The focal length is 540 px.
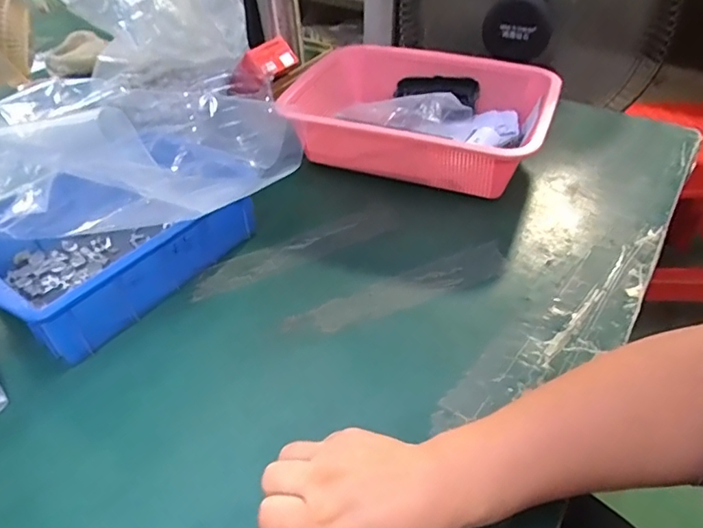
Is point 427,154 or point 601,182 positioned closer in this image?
point 427,154

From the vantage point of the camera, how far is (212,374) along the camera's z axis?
43.3 cm

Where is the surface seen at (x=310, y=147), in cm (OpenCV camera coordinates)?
(-4.8, -13.7, 63.4)

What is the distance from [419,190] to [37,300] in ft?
1.325

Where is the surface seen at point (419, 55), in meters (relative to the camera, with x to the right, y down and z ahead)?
(0.089, -0.272, 0.702)

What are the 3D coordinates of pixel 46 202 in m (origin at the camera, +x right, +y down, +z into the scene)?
(-0.271, -0.054, 0.477)

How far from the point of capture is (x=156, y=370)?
0.438 metres

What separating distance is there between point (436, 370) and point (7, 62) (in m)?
0.654

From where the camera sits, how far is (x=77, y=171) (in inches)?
19.52

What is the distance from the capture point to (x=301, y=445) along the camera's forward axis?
1.129 ft

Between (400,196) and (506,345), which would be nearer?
(506,345)

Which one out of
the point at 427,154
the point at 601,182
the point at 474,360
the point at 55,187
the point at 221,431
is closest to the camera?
the point at 221,431

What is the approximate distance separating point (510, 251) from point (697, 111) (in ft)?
3.322

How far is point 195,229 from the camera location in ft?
1.611

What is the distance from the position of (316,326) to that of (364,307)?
0.153 feet

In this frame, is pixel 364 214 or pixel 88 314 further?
pixel 364 214

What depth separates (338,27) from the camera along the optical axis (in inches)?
77.49

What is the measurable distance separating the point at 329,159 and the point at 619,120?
40.2 cm

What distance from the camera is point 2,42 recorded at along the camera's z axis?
671 mm

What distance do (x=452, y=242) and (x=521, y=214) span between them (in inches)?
3.81

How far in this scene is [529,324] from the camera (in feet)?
1.545

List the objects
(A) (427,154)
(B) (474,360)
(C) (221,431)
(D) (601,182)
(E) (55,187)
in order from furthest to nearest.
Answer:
(D) (601,182) > (A) (427,154) > (E) (55,187) > (B) (474,360) > (C) (221,431)

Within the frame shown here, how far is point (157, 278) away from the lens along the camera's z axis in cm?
48.4
